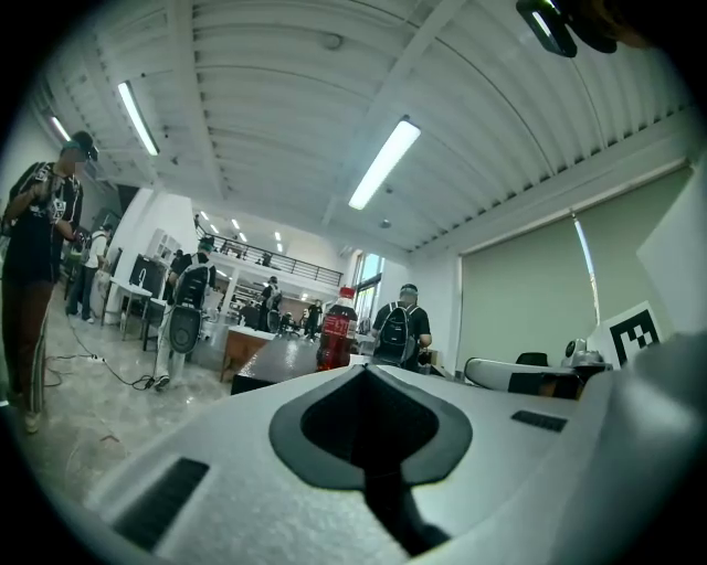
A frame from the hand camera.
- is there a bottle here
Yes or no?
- Yes.
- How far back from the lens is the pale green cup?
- Pale green cup not visible.
